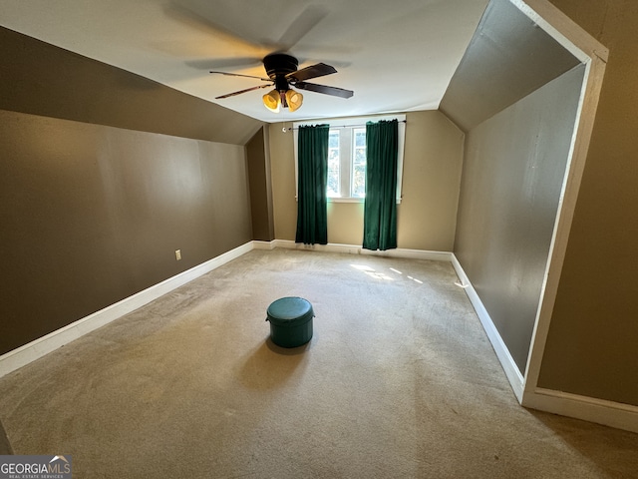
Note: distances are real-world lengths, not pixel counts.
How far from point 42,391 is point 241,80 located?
111 inches

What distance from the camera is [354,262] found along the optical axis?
4.17m

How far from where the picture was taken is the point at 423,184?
13.2 feet

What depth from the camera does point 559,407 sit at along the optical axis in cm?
155

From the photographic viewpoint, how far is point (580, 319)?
1421 millimetres

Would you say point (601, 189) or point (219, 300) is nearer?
point (601, 189)

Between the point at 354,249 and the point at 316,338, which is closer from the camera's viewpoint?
the point at 316,338

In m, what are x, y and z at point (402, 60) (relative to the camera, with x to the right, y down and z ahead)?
(0.66, -1.41, 2.07)

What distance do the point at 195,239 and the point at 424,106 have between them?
11.8ft

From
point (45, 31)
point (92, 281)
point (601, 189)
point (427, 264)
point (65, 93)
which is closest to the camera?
point (601, 189)

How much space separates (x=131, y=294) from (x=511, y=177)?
12.2 feet

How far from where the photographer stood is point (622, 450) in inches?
52.8

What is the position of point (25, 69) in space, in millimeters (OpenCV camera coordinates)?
(-1896, -1098, 1695)

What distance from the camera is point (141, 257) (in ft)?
9.48

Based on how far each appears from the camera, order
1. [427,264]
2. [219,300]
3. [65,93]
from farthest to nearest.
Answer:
1. [427,264]
2. [219,300]
3. [65,93]

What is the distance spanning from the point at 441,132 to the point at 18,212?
4.60 m

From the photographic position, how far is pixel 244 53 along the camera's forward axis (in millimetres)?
1892

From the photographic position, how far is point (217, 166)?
397 cm

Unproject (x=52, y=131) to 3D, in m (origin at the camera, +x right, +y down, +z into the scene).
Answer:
(-2.13, -0.87, 2.10)

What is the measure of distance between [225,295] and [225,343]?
3.12 feet

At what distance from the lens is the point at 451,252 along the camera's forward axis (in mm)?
4137

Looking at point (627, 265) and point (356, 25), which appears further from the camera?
point (356, 25)

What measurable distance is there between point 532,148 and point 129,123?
11.2ft
